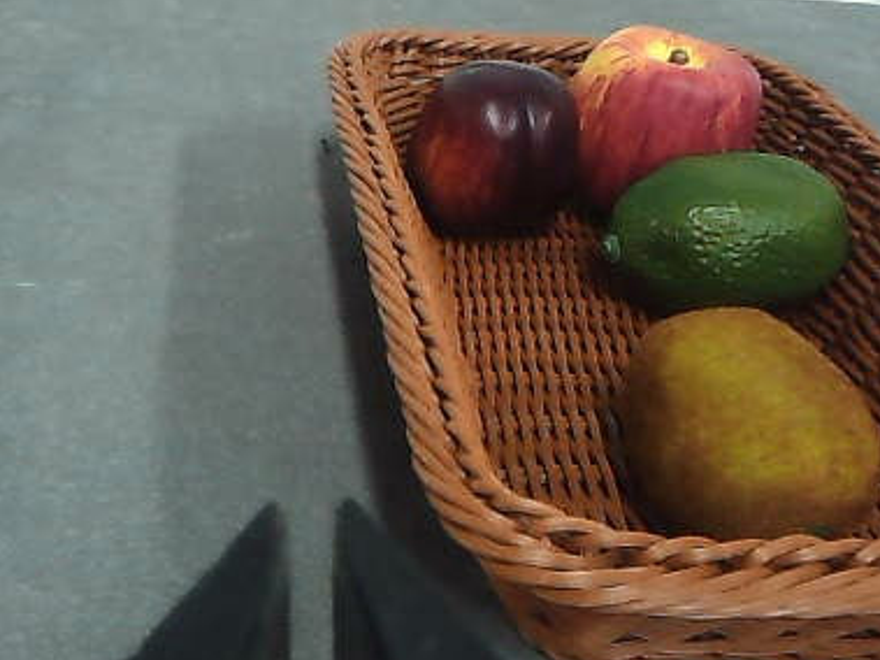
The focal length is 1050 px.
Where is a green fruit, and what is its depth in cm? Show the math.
Position in the image: (737, 226)
Edges: (606, 235), (845, 224)
Span in pixels = √((845 − 606)² + (235 − 224)²) = 239 px
Actual span ≈ 7.5 cm
Depth = focal length × actual span / span in pixels = 1050 × 7.5 / 239 = 32.9 cm
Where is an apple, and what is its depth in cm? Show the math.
Position in the image: (662, 94)
Edges: (581, 134), (749, 60)
Span in pixels = √((749 − 581)² + (134 − 60)²) = 184 px
Actual span ≈ 6.6 cm
Depth = focal length × actual span / span in pixels = 1050 × 6.6 / 184 = 37.7 cm
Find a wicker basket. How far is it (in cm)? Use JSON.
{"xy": [509, 335], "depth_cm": 34.8}
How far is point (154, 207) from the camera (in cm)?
41.7
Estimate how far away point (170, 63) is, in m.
0.545
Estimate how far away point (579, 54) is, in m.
0.432
